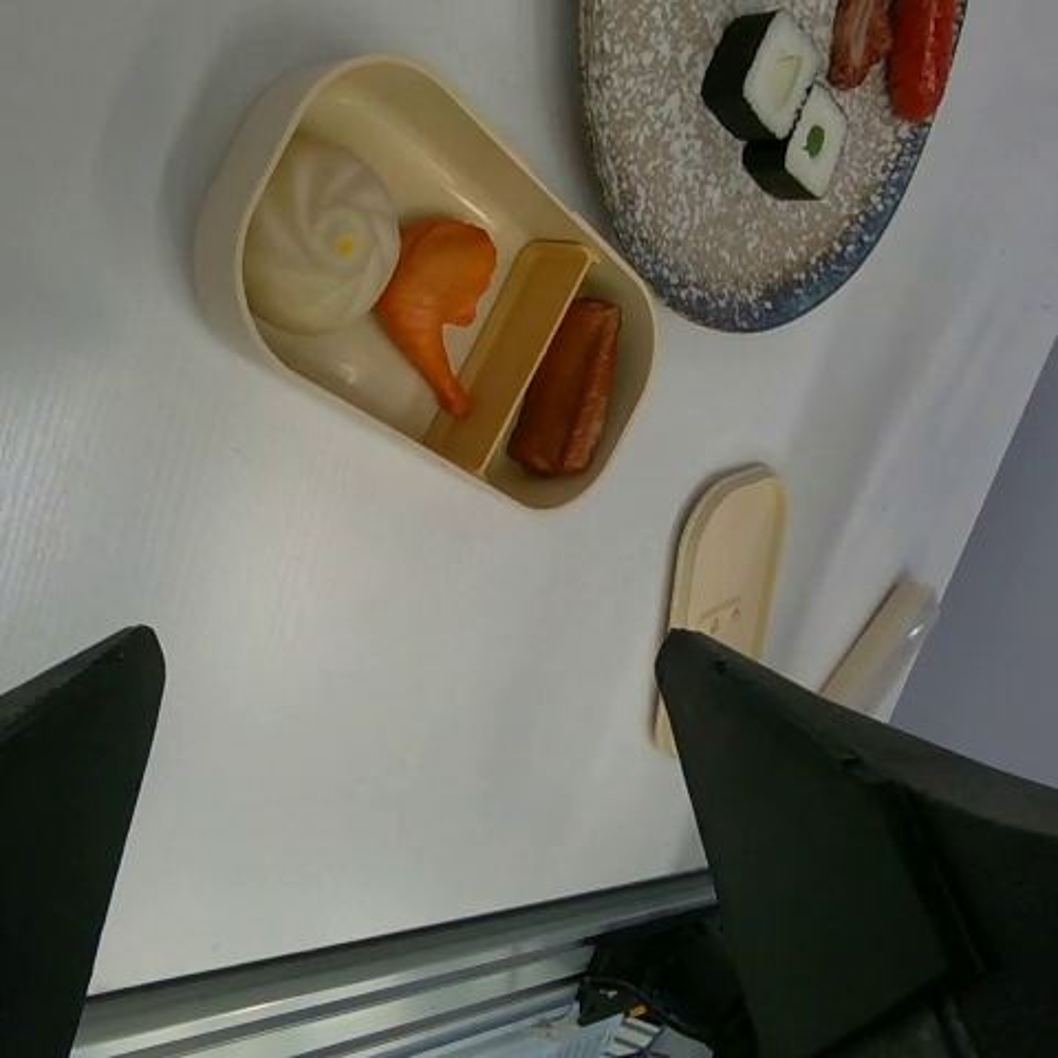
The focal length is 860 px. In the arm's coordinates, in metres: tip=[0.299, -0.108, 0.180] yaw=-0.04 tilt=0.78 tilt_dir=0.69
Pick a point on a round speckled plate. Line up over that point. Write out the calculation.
Round speckled plate: at (739, 258)
Spot straight below the gripper: (108, 438)
Error right in the image: about 0.308 m
Error up in the image: about 0.046 m
Image right, in the arm's axes = (cos(yaw), sin(yaw)) = (cos(-0.04), sin(-0.04)) = (0.999, -0.040)
Image up, in the arm's axes = (-sin(yaw), cos(yaw)) = (0.040, 0.999)
Move = error right * image right + error up * image up = 0.308 * (0.999, -0.040) + 0.046 * (0.040, 0.999) = (0.310, 0.034) m
Goal = tip + move = (0.299, -0.108) + (0.310, 0.034) = (0.609, -0.074) m
Distance to move = sqrt(0.310^2 + 0.034^2) = 0.312 m
Lined up to begin with (within 0.02 m)? 0.312 >= 0.02, so no
